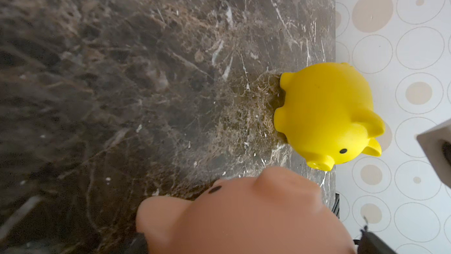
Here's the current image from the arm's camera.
For horizontal centring in the photo, must the yellow piggy bank travel left or right? Left
versus the yellow piggy bank, is the pink pig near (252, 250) farther or closer in camera depth? Closer
With the pink pig as the reference, is the yellow piggy bank to its left or right in the image? Right
If the pink pig is your reference, is the yellow piggy bank up or down in this image? Up
